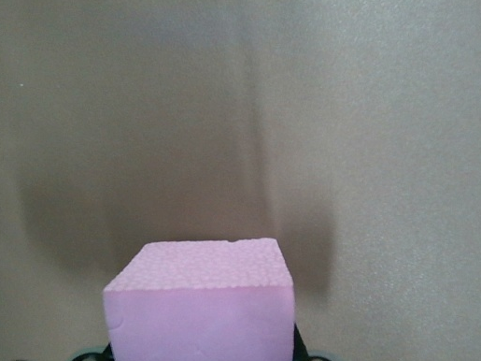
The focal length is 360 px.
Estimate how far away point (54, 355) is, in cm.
19.3
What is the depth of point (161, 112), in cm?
16.5
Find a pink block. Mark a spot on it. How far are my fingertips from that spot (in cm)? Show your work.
Where the fingertips would meet: pixel (212, 341), depth ≈ 16.4 cm
Pink block: pixel (200, 312), depth ≈ 11.0 cm
Forward = object depth - fingertip depth = 11.0 - 16.4 = -5.4 cm
Right of the fingertips ≈ 0.0 cm
Down from the fingertips ≈ -2.9 cm
Straight-line distance = √(forward² + right² + down²) = √((-5.4)² + 0.0² + (-2.9)²) = 6.1 cm
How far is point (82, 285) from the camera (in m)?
0.184
